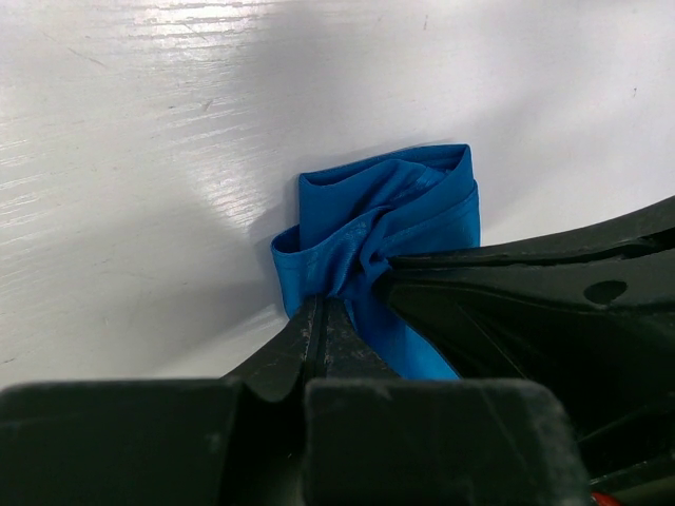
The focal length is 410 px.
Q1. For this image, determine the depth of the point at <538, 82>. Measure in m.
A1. 0.193 m

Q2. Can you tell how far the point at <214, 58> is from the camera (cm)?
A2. 11.7 cm

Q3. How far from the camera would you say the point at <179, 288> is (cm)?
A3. 13.5 cm

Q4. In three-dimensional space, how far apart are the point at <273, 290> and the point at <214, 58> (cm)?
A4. 8.0 cm

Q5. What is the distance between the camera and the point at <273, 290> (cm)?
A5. 15.5 cm

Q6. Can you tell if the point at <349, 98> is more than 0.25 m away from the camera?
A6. no

